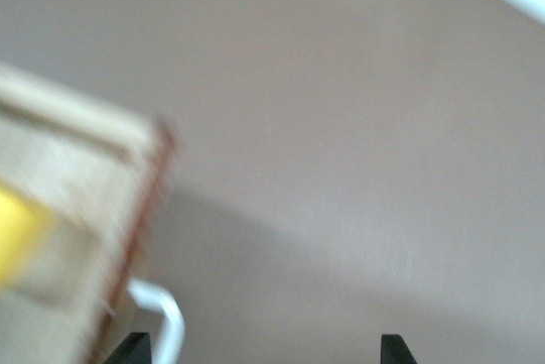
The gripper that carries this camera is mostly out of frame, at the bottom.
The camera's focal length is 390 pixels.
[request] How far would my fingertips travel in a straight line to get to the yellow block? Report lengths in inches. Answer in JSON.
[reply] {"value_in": 4.8}
